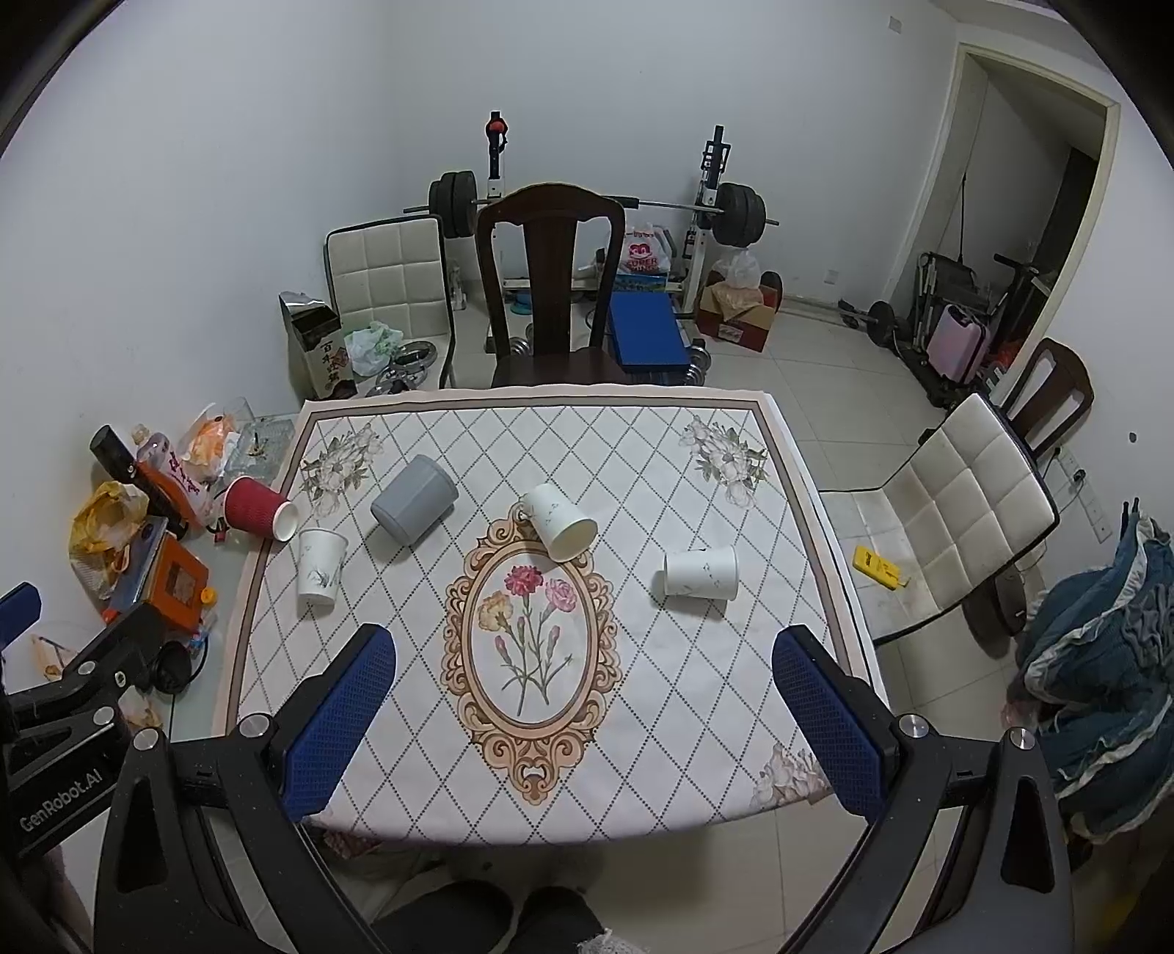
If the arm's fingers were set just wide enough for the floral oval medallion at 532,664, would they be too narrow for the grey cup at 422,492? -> no
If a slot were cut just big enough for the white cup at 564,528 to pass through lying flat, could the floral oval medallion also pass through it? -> no
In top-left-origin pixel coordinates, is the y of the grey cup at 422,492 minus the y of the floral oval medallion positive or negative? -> negative
